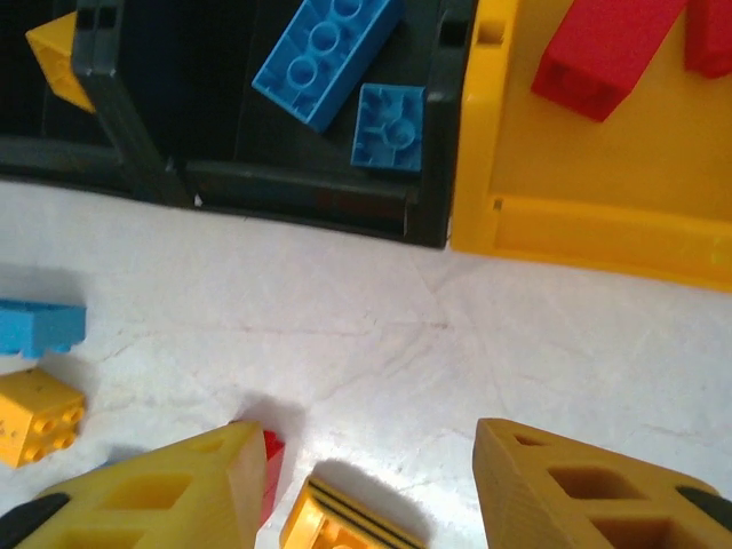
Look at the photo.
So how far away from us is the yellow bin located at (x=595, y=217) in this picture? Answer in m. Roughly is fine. 0.14 meters
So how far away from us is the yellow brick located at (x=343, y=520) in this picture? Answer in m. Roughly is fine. 0.19 meters
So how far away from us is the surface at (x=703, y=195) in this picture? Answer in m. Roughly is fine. 0.17 meters
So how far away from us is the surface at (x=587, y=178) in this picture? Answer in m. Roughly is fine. 0.18 meters
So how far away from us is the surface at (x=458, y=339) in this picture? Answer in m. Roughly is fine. 0.20 meters
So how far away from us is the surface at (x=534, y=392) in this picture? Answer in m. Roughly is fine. 0.19 meters
